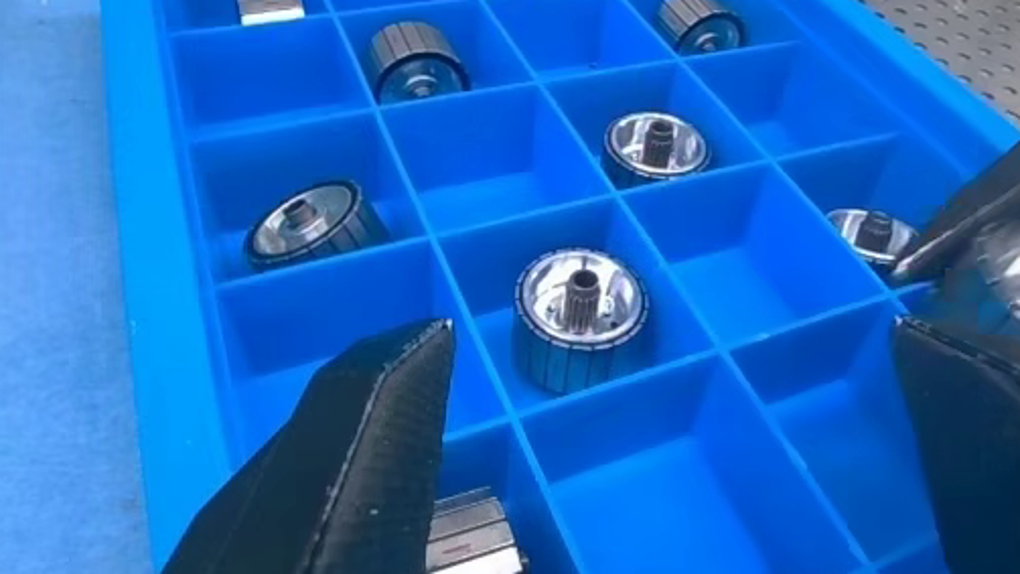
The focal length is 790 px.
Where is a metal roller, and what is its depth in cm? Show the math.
Location: (414, 61)
Opposite edges: (371, 66), (453, 52)
Size in pixels = √((453 - 371)² + (66 - 52)²) = 83 px
Real size ≈ 2.6 cm
Depth = focal length × real size / size in pixels = 790 × 2.6 / 83 = 24.7 cm
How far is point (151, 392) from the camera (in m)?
0.135
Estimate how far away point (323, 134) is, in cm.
22.3
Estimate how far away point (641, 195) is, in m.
0.219
